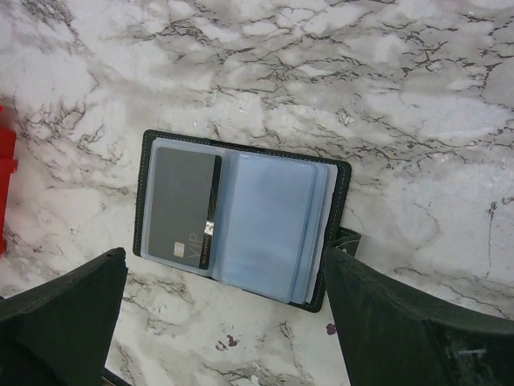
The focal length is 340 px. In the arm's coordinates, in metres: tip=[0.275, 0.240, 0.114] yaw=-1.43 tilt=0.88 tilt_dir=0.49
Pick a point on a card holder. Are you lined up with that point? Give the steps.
Card holder: pixel (253, 211)
Where the gripper would land if lowered straight down: (281, 232)
Offset right in the image: about -0.019 m
Offset up in the image: about 0.014 m
Image right, in the arm's axes = (cos(yaw), sin(yaw)) = (cos(-1.43), sin(-1.43)) = (0.140, -0.990)
Image up, in the arm's axes = (-sin(yaw), cos(yaw)) = (0.990, 0.140)
Move = offset right * image right + offset up * image up = -0.019 * (0.140, -0.990) + 0.014 * (0.990, 0.140) = (0.011, 0.021) m
New position = tip + move = (0.275, 0.240) + (0.011, 0.021) = (0.286, 0.261) m
Length of the move = sqrt(0.011^2 + 0.021^2) = 0.024 m
Lined up (within 0.02 m)? 0.024 >= 0.02, so no
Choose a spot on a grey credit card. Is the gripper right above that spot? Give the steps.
Grey credit card: pixel (187, 175)
Where the gripper would land if lowered straight down: (281, 232)
Offset right in the image: about -0.070 m
Offset up in the image: about 0.041 m
Image right, in the arm's axes = (cos(yaw), sin(yaw)) = (cos(-1.43), sin(-1.43)) = (0.140, -0.990)
Image up, in the arm's axes = (-sin(yaw), cos(yaw)) = (0.990, 0.140)
Move = offset right * image right + offset up * image up = -0.070 * (0.140, -0.990) + 0.041 * (0.990, 0.140) = (0.031, 0.075) m
New position = tip + move = (0.275, 0.240) + (0.031, 0.075) = (0.306, 0.315) m
Length of the move = sqrt(0.031^2 + 0.075^2) = 0.081 m
Lined up (within 0.02 m)? 0.081 >= 0.02, so no
